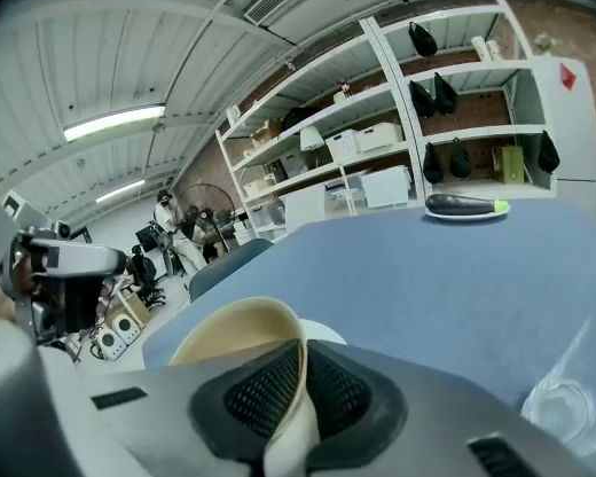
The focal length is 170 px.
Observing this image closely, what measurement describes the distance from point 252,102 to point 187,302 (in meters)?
3.121

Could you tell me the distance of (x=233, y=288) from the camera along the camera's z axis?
33.6 centimetres

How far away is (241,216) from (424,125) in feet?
8.796

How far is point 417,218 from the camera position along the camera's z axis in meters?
0.332

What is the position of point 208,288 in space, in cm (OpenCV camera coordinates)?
(-23.5, 12.7, 41.2)

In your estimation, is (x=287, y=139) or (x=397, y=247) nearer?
(x=397, y=247)

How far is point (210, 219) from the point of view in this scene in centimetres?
222.4

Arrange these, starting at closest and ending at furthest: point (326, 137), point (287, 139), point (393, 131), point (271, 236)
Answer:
point (393, 131), point (287, 139), point (326, 137), point (271, 236)

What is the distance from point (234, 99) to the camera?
213.9 cm

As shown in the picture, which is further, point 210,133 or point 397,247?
point 210,133

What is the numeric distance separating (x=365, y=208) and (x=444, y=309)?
1.260m

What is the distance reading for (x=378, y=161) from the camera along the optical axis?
62.39 inches

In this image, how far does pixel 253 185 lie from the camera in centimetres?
200.8

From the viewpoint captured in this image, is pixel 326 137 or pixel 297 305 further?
pixel 326 137

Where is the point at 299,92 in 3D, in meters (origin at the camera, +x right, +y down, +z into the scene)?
(0.003, -1.428, 1.425)

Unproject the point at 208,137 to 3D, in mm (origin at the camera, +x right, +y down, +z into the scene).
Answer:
(-1706, -1938, 2866)

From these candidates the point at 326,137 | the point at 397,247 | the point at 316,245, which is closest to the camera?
the point at 397,247

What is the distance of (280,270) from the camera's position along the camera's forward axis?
1.127 feet

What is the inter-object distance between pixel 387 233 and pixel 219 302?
1.167 ft

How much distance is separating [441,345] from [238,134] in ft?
8.047

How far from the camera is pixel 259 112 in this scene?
62.66 inches

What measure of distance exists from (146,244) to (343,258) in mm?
5857

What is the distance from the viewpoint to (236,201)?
10.621 feet
